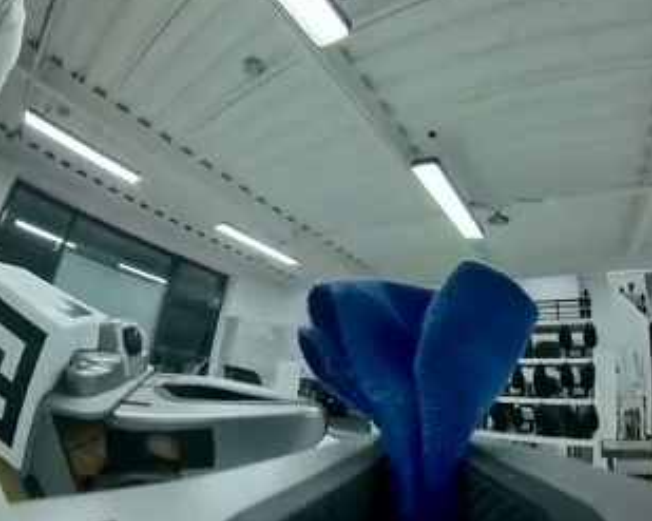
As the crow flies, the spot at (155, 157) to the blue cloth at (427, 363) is 348 cm.
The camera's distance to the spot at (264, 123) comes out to 253 cm.
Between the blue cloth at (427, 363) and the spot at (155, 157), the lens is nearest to the blue cloth at (427, 363).
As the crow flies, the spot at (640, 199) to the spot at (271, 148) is 334 cm.
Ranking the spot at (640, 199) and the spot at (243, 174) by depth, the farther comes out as the spot at (243, 174).
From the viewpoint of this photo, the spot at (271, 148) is 281 cm away.
